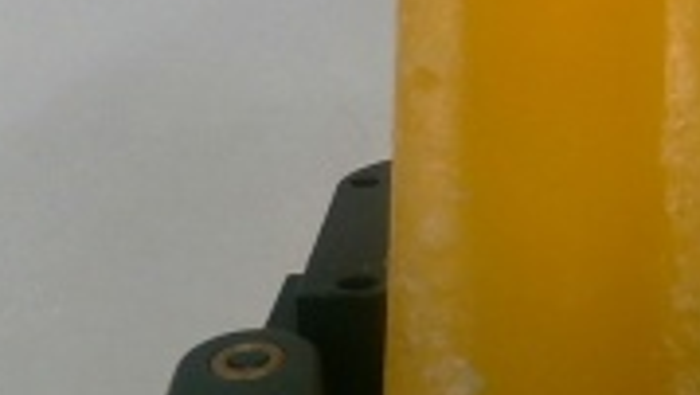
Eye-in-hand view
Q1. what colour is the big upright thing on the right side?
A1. It's yellow-orange, with paler, whitish patches along its edges.

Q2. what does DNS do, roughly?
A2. Translates domain names into IP addresses.

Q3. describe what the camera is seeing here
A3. A large yellow-orange object fills the right side, partly hiding a dark part with holes in it, against a plain light grey background.

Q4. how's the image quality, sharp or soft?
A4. It's fairly soft and low-res, with little fine detail.

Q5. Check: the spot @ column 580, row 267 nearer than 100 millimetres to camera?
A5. yep

